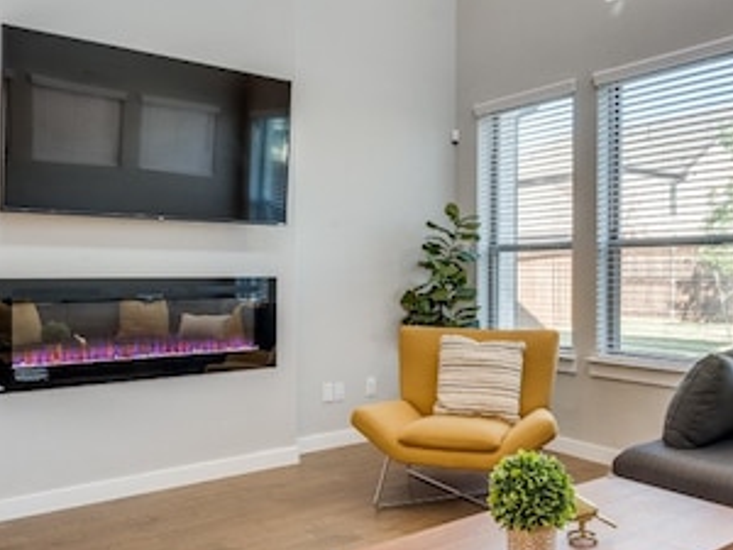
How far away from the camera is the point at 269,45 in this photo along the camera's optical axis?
4479 mm

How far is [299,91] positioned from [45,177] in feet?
5.75

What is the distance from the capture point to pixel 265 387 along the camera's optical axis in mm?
4478

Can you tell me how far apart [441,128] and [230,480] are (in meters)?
2.91

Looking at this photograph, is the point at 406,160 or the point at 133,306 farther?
the point at 406,160

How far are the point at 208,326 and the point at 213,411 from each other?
0.50 meters

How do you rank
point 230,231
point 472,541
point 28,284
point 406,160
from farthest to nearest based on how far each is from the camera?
point 406,160, point 230,231, point 28,284, point 472,541

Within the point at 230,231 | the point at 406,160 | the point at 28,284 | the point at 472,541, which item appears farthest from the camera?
the point at 406,160

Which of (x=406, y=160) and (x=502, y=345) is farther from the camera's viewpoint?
(x=406, y=160)

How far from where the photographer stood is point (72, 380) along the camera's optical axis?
12.4ft

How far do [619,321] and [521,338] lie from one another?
2.52 feet

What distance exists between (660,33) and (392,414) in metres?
2.64

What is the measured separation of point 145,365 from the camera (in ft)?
13.2

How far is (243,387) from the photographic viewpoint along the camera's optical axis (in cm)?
440

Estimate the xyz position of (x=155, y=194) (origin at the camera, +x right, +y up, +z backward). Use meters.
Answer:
(-1.13, 0.43, -3.99)

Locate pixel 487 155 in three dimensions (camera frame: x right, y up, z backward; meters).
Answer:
(0.89, 0.88, -5.32)

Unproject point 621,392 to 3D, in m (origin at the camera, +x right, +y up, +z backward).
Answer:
(1.52, -0.70, -4.28)

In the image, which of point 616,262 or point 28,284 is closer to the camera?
point 28,284

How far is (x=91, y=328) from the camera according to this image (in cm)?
387

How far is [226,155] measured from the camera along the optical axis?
4.25m

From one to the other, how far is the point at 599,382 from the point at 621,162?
1.35 metres

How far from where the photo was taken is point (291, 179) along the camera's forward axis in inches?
186

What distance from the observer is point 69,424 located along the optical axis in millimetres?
3834
